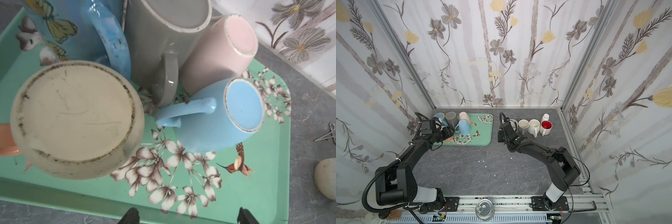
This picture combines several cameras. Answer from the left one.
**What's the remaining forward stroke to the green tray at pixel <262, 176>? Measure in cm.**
16.2 centimetres ahead.

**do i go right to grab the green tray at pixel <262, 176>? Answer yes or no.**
Yes.

